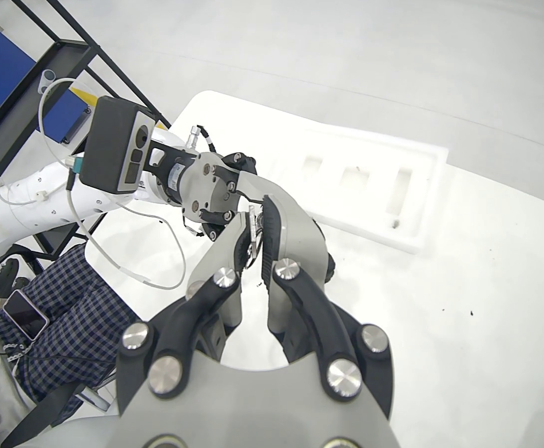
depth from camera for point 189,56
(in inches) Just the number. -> 67.1
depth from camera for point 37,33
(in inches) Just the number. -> 96.3
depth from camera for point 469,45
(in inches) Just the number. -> 46.0
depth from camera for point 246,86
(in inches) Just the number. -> 57.5
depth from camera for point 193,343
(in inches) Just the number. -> 2.7
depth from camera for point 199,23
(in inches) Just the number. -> 71.9
